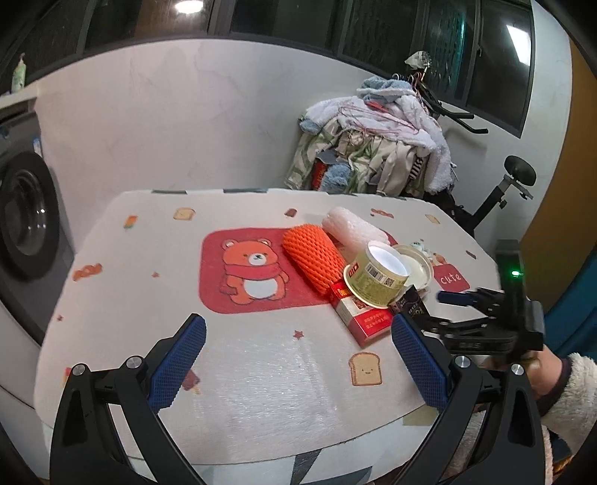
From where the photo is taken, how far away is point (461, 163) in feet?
3.799

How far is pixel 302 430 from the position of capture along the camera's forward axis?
0.570 feet

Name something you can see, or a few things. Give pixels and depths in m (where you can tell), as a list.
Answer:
- orange foam net (312, 261)
- white foam roll (353, 230): 0.347 m
- fleece sleeve (574, 398)
- washing machine (26, 213)
- bear-print tablecloth (149, 243): 0.335 m
- exercise bike (511, 183)

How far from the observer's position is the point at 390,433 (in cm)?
17.3

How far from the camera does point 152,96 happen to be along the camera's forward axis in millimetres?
674

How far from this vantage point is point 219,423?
0.165m

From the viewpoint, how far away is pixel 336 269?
317mm

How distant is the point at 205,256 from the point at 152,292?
4.06 inches

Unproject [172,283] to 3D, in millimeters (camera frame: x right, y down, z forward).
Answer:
(-173, 50, 285)

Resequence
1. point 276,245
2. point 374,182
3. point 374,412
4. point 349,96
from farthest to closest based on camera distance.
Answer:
point 349,96, point 374,182, point 276,245, point 374,412

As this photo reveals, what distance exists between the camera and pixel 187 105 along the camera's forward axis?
0.791 m

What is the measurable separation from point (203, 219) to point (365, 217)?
14.03 inches

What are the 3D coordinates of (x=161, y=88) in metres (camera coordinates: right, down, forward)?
(-0.578, -0.680, 0.678)

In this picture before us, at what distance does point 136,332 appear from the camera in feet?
0.704

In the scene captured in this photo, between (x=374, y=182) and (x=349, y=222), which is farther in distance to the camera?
(x=374, y=182)

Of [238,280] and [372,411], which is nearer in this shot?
[372,411]

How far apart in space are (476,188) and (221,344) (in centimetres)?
158.5

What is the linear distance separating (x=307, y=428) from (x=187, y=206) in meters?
0.447
